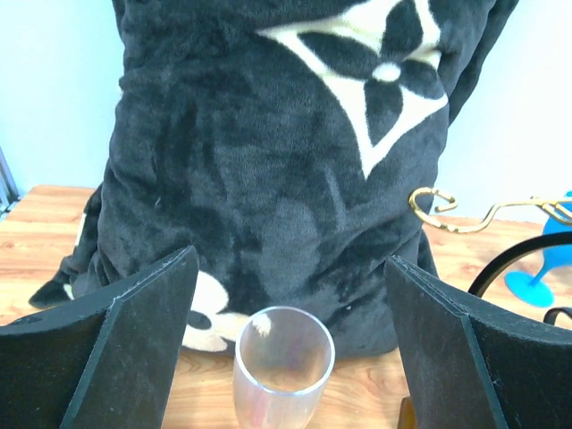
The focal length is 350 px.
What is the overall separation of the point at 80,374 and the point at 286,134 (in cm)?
18.8

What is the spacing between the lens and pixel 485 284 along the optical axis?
1.041 ft

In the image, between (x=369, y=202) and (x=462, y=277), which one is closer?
(x=369, y=202)

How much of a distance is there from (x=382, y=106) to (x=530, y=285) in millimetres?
499

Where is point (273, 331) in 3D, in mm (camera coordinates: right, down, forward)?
(-11, 70, 215)

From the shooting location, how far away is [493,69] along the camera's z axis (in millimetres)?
535

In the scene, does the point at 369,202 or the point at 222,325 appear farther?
the point at 222,325

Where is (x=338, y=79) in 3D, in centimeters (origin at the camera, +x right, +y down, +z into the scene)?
(3.0, -8.9, 22.3)

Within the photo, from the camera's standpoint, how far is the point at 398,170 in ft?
0.88

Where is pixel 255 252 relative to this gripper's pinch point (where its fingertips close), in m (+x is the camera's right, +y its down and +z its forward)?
(-0.027, 0.008, 0.117)

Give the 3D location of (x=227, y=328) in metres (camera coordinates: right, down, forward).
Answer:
(-0.055, 0.096, 0.300)

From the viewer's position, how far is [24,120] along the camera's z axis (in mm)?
525

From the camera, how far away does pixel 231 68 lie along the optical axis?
222 millimetres

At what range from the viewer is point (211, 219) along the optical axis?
0.866 ft

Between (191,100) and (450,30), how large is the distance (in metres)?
0.18

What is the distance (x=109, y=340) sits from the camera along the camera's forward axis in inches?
3.15

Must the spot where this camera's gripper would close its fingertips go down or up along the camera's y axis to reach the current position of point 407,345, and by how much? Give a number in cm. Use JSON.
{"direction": "down", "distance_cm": 2.6}

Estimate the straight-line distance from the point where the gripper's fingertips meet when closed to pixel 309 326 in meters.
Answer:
0.07

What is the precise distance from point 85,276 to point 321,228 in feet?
0.90

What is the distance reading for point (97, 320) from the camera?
0.08 metres

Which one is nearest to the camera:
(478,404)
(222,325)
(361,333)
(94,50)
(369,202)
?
(478,404)

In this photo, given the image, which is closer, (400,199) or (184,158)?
(184,158)

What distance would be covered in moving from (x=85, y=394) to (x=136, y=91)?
9.48 inches

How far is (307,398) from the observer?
17.5 centimetres

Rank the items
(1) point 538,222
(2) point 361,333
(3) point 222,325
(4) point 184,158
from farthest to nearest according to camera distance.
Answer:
1. (1) point 538,222
2. (2) point 361,333
3. (3) point 222,325
4. (4) point 184,158

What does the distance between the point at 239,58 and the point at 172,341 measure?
0.576 feet

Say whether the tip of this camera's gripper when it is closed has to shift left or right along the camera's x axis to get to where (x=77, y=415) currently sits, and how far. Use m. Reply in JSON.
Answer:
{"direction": "left", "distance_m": 0.044}
